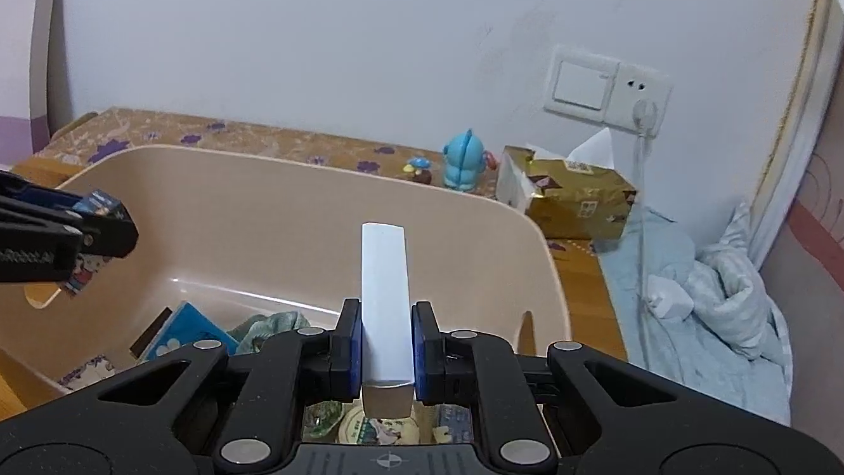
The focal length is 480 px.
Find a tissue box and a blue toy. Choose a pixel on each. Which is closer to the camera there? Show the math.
Tissue box: at (574, 200), depth ≈ 46.1 cm
Blue toy: at (464, 154), depth ≈ 53.7 cm
Compare the depths: 46.1 < 53.7
Closer to the camera: tissue box
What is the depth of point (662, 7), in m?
0.503
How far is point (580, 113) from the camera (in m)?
0.591
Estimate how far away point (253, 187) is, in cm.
31.9
